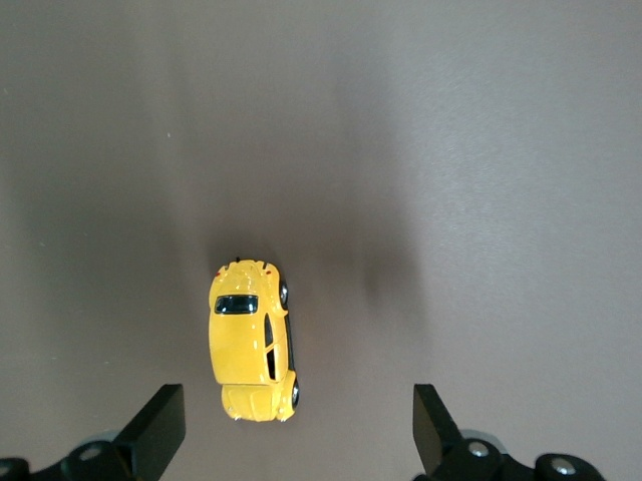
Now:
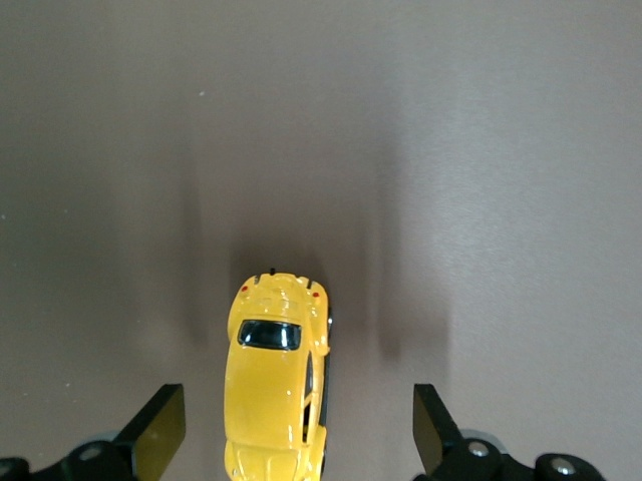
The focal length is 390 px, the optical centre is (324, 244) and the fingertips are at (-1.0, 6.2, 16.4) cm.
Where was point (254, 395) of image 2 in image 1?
[231, 348]
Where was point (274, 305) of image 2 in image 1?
[239, 283]
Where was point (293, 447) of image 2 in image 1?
[264, 382]
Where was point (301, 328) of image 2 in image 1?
[258, 297]
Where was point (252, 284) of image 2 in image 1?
[223, 270]
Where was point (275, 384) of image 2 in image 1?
[244, 339]
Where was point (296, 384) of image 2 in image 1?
[258, 337]
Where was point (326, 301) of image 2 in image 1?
[278, 276]
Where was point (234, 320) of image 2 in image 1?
[212, 297]
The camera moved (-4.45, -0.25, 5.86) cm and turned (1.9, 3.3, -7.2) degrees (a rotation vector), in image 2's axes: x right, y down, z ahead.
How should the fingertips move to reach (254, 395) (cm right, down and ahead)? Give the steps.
Same point in image 1: (231, 348)
Lens distortion: small
Without the rotation = (231, 348) rotated by (-1.9, -3.3, 7.2) degrees = (192, 350)
Parallax in x = 192 - 254 = -62 px
Pixels from centre = 192 - 324 = -132 px
Depth = (focal length * move right - pixels from centre * move ahead) / parallax = (390 * (-4.45) - (-132) * 5.86) / (-62) = (-1735.5 - (-773.52)) / (-62) = -961.98 / (-62) = 15.5 cm
Right of the camera = (x - centre x) * depth / focal length = (254 - 324) * 15.5 / 390 = -2.8 cm
Down from the camera = (y - centre y) * depth / focal length = (395 - 244) * 15.5 / 390 = 6.0 cm
From the fingertips = (right, down, depth) - fingertips = (-2.8, 6.0, 15.5) - (-1.0, 6.2, 16.4) = (-1.8, -0.2, -0.9) cm
Between the fingers? yes
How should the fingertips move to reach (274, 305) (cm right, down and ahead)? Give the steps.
Same point in image 1: (239, 283)
Lens distortion: small
Without the rotation = (239, 283) rotated by (-1.9, -3.3, 7.2) degrees = (210, 284)
Parallax in x = 210 - 274 = -64 px
Pixels from centre = 210 - 324 = -114 px
Depth = (focal length * move right - pixels from centre * move ahead) / parallax = (390 * (-4.45) - (-114) * 5.86) / (-64) = (-1735.5 - (-668.04)) / (-64) = -1067.46 / (-64) = 16.7 cm
Right of the camera = (x - centre x) * depth / focal length = (274 - 324) * 16.7 / 390 = -2.1 cm
Down from the camera = (y - centre y) * depth / focal length = (305 - 244) * 16.7 / 390 = 2.6 cm
From the fingertips = (right, down, depth) - fingertips = (-2.1, 2.6, 16.7) - (-1.0, 6.2, 16.4) = (-1.1, -3.6, 0.3) cm
Between the fingers? no
